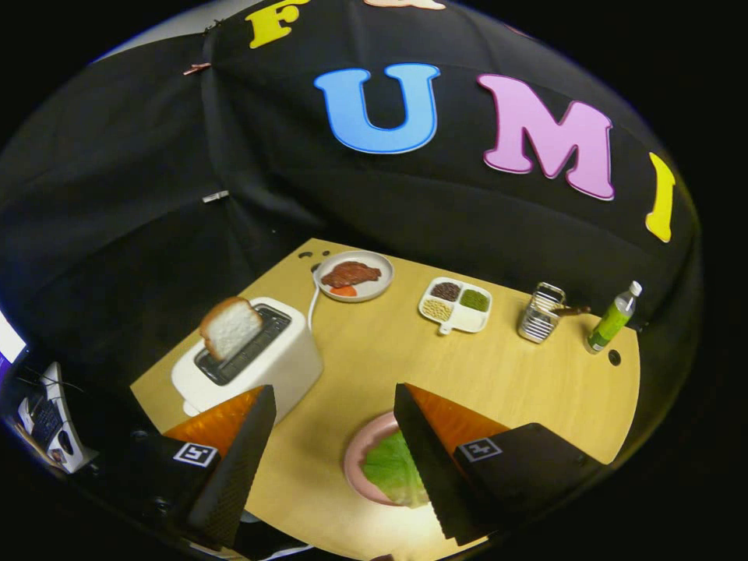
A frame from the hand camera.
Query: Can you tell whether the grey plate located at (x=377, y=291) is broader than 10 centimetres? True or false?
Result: True
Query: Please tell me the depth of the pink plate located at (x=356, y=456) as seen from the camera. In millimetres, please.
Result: Approximately 299 millimetres
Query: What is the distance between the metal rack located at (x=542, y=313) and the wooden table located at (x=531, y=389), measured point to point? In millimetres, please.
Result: Approximately 180 millimetres
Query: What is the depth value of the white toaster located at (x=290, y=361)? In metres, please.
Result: Approximately 0.338 metres
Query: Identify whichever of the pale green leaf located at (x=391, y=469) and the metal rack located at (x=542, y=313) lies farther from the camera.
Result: The metal rack
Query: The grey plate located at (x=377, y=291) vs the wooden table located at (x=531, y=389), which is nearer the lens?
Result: The wooden table
